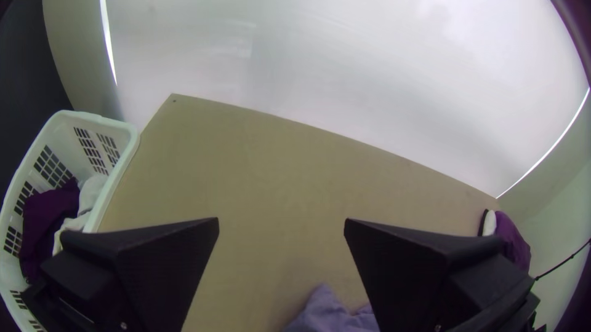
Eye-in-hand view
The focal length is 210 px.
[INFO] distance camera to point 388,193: 40.5 cm.
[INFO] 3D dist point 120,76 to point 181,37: 34.4 cm.
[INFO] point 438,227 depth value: 38.4 cm.
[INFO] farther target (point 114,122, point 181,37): Point 181,37.
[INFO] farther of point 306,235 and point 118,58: Point 118,58.
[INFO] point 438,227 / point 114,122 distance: 77.1 cm.
